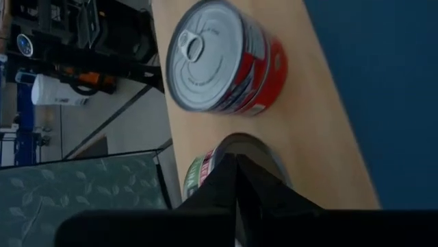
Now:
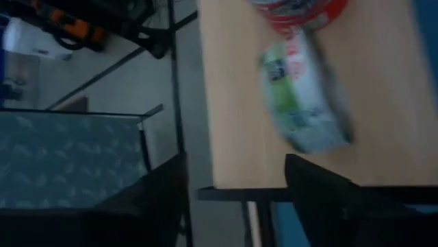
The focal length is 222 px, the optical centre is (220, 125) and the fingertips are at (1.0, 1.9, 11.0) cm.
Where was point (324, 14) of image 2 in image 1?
[258, 104]
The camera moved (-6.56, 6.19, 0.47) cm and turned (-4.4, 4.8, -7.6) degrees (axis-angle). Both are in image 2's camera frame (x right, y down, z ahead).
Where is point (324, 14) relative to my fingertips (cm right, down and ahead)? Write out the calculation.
Match in image 1: (258, 104)
Lens distortion: small
Without the rotation = (258, 104) rotated by (4.4, -4.8, 7.6) degrees = (243, 91)
Disparity in x = 243 − 324 = -81 px
Pixels from centre = 243 − 220 = 23 px
Depth = (focal length × move right − pixels from centre × move ahead) / disparity = (222 × (-6.56) − 23 × 0.47) / (-81) = (-1456.32 − 10.81) / (-81) = -1467.13 / (-81) = 18.1 cm
Right of the camera = (x − centre x) × depth / focal length = (324 − 220) × 18.1 / 222 = 8.5 cm
Down from the camera = (y − centre y) × depth / focal length = (14 − 125) × 18.1 / 222 = -9.1 cm
From the fingertips = (right, down, depth) − fingertips = (8.5, -9.1, 18.1) − (1.0, 1.9, 11.0) = (7.5, -11.0, 7.1) cm
Between the fingers? no
